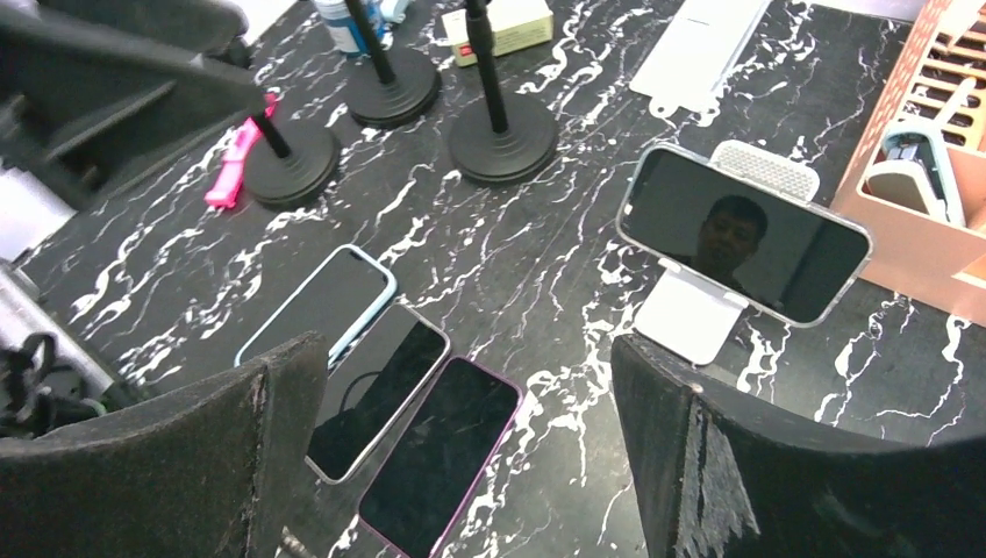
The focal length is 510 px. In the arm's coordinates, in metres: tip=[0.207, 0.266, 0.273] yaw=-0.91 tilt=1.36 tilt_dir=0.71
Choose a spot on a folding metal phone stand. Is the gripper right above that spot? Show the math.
Folding metal phone stand: at (690, 310)
Where the gripper would land: (552, 464)
Offset right in the image ≈ 0.117 m
Offset up in the image ≈ 0.111 m
Image right, in the arm's axes = (cos(yaw), sin(yaw)) = (cos(-0.91), sin(-0.91)) = (0.614, -0.790)
Image up, in the arm's axes = (-sin(yaw), cos(yaw)) = (0.790, 0.614)
Move = offset right × image right + offset up × image up = 0.117 × (0.614, -0.790) + 0.111 × (0.790, 0.614) = (0.160, -0.024) m
Goal = tip + move = (0.207, 0.266) + (0.160, -0.024) = (0.367, 0.242) m
Length of the move = √(0.160² + (-0.024)²) = 0.162 m
Lined up (within 0.02 m)? 0.162 ≥ 0.02, so no
